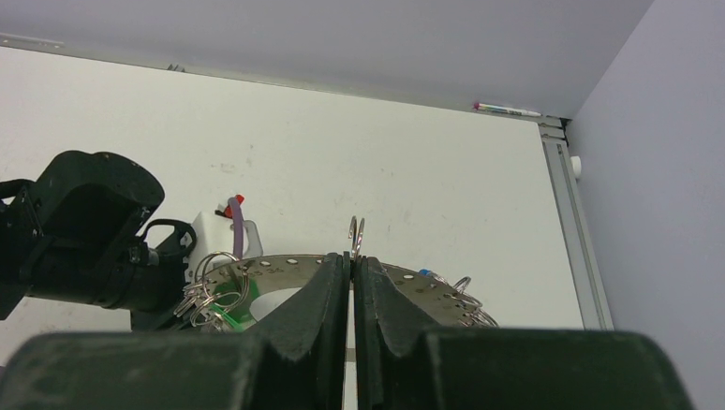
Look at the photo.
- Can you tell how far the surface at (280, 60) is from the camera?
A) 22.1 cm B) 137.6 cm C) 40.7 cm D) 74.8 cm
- D) 74.8 cm
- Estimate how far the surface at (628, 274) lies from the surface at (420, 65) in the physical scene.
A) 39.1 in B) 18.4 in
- B) 18.4 in
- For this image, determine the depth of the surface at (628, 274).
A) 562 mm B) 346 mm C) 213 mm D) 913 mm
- A) 562 mm
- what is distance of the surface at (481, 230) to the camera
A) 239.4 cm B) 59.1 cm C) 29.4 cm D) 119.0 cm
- B) 59.1 cm
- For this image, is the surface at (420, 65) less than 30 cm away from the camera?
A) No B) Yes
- A) No
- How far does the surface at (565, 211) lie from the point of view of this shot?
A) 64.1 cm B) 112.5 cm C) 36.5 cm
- A) 64.1 cm
